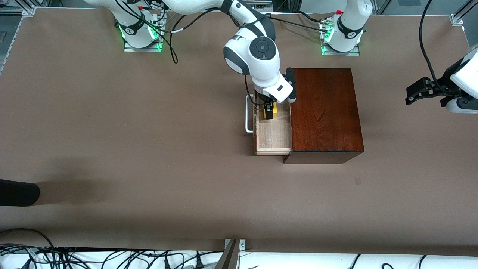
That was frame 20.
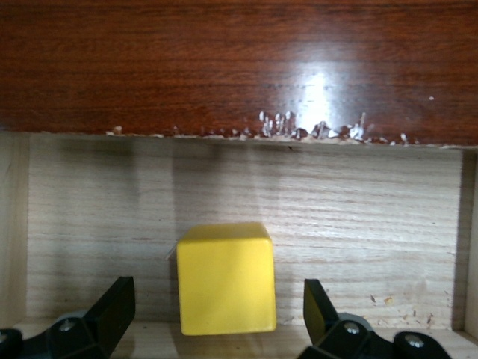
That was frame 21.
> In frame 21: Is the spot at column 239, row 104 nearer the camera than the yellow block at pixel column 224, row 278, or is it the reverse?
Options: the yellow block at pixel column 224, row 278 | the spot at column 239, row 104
the spot at column 239, row 104
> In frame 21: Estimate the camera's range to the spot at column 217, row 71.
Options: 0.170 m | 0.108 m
0.108 m
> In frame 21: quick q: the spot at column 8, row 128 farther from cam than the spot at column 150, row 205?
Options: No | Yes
No
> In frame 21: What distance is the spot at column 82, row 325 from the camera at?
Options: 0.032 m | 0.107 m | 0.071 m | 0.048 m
0.107 m
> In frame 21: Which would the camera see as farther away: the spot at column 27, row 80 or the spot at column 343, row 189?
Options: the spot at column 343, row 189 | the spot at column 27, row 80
the spot at column 343, row 189
